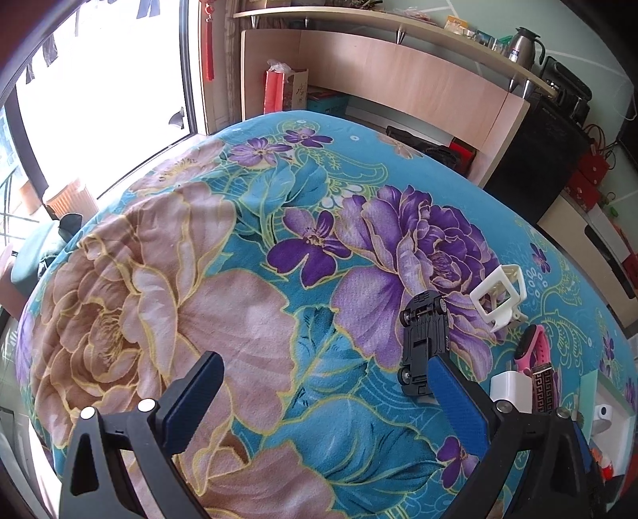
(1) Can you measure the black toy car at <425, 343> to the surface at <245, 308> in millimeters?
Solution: The distance of the black toy car at <425, 343> from the surface at <245, 308> is about 121 millimetres.
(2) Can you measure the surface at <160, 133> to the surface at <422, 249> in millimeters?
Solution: The distance of the surface at <160, 133> from the surface at <422, 249> is about 1863 millimetres.
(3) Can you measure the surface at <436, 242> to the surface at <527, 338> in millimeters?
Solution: The distance of the surface at <436, 242> from the surface at <527, 338> is about 133 millimetres.
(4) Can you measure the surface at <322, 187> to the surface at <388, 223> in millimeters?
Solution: The distance of the surface at <322, 187> from the surface at <388, 223> is about 75 millimetres.
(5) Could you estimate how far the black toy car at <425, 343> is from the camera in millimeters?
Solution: Measured from the camera, the black toy car at <425, 343> is 144 millimetres away.
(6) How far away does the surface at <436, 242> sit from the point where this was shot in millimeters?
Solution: Looking through the camera, the surface at <436, 242> is about 220 millimetres away.
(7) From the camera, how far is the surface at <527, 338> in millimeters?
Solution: The surface at <527, 338> appears at a camera distance of 166 millimetres.
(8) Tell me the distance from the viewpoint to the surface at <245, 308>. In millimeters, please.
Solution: The surface at <245, 308> is at a depth of 159 millimetres.
